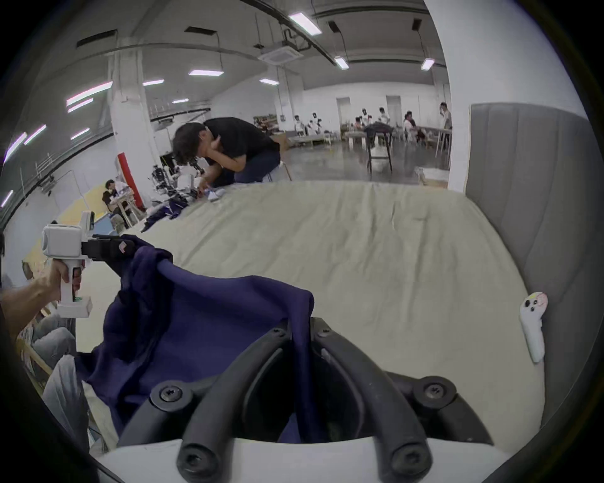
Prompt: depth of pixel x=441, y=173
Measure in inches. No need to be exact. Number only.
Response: 86

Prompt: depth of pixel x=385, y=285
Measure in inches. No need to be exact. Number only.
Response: 11

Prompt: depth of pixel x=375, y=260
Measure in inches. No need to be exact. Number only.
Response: 13

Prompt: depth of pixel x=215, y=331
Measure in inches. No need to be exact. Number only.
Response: 9

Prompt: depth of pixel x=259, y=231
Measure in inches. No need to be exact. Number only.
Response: 20

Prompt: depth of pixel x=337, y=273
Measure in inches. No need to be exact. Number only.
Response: 13

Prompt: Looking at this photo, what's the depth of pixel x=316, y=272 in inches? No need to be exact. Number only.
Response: 13

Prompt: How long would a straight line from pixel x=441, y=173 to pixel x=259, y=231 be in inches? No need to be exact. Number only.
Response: 122

